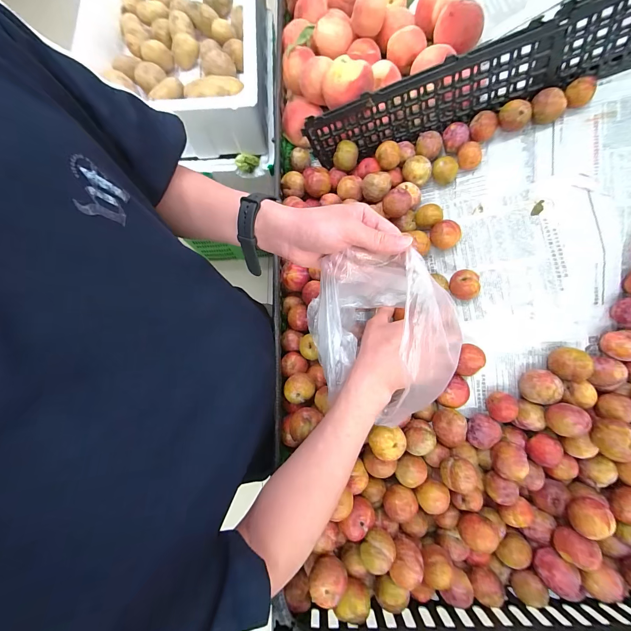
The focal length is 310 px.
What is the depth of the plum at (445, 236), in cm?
48.9
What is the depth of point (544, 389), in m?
0.41
